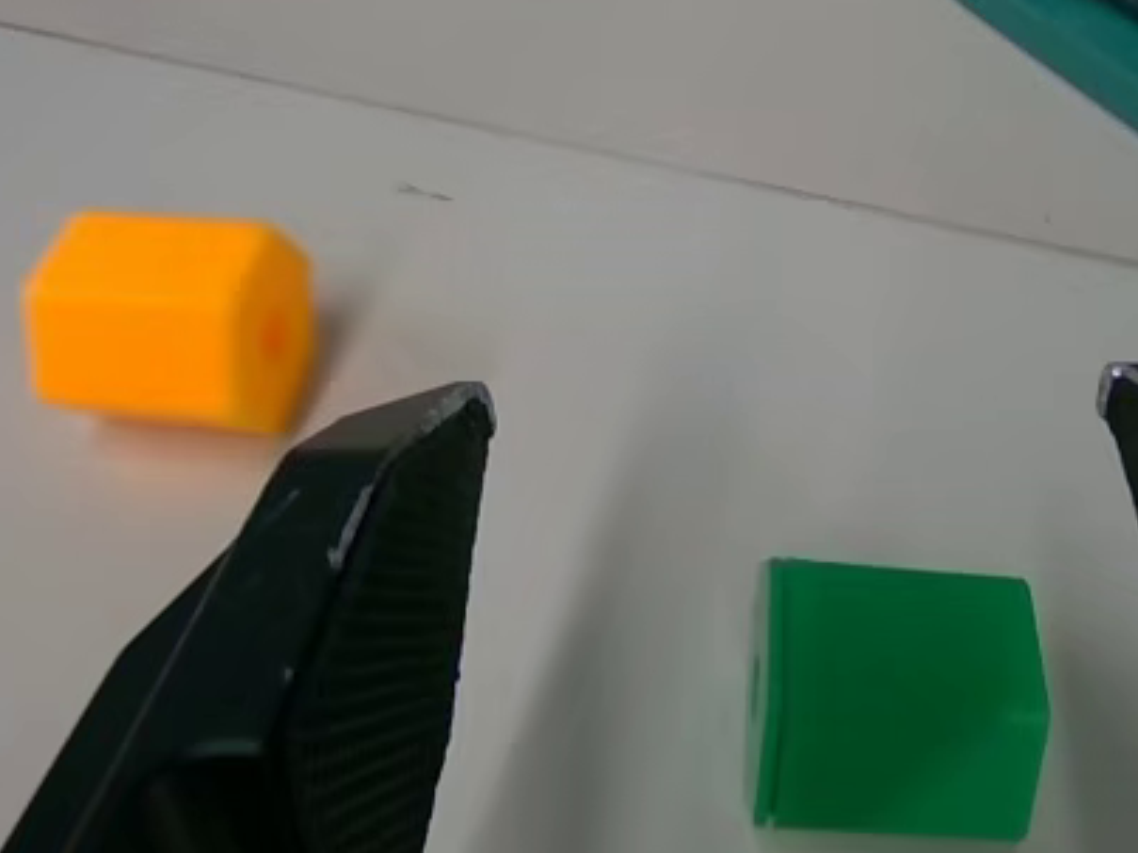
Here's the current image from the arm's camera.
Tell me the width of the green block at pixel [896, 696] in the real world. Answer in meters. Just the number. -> 0.033
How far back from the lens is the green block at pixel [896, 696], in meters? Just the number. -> 0.123
